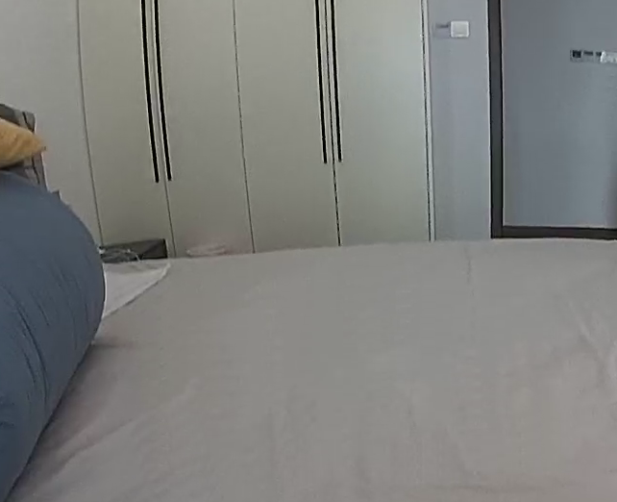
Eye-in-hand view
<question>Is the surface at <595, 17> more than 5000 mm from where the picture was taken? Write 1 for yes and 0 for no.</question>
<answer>0</answer>
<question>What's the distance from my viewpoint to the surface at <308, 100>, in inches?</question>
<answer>Close to 113.3 in.</answer>
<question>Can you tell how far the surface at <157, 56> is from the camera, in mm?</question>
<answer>I'd say 2860 mm.</answer>
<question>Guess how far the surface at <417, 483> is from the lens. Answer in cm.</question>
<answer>It's 67.8 cm away.</answer>
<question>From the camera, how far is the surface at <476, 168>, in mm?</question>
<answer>It's roughly 3171 mm from the lens.</answer>
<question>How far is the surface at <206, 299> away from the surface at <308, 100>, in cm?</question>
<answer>Roughly 160.5 cm in a straight line.</answer>
